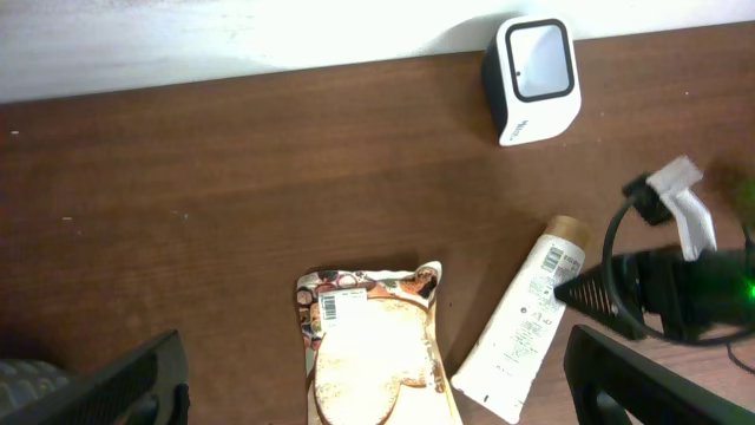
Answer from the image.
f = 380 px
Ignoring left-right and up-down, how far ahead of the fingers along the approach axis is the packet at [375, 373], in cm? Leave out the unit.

19.6

